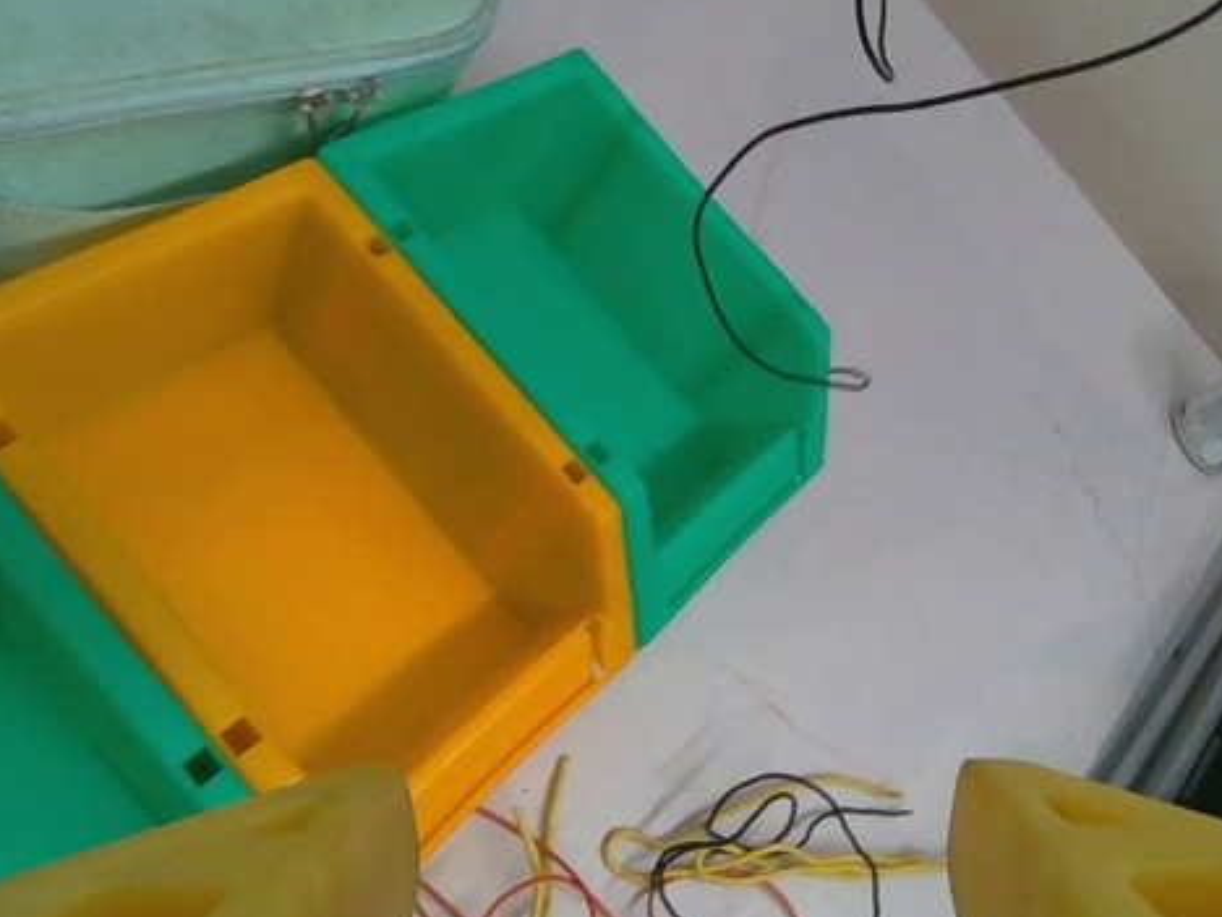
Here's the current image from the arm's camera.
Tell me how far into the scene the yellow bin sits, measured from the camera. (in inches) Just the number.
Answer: 13.2
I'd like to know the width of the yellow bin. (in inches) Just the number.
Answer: 4.7
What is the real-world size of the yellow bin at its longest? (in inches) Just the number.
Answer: 7.1
